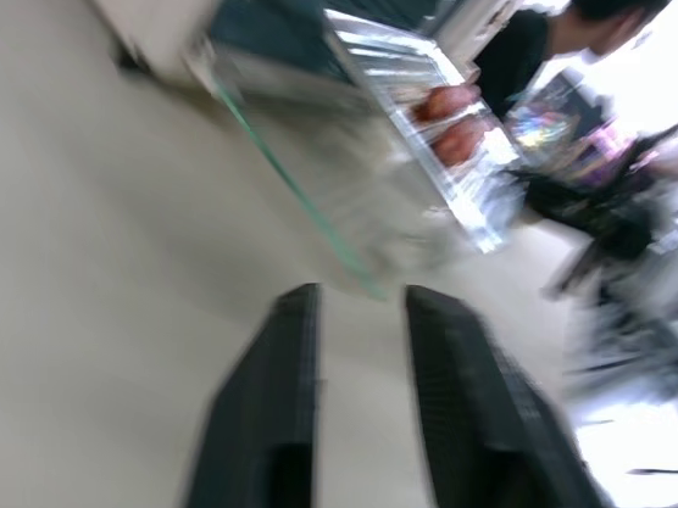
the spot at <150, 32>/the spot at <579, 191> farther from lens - The spot at <579, 191>
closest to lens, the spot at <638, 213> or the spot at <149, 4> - The spot at <149, 4>
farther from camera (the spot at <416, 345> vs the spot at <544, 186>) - The spot at <544, 186>
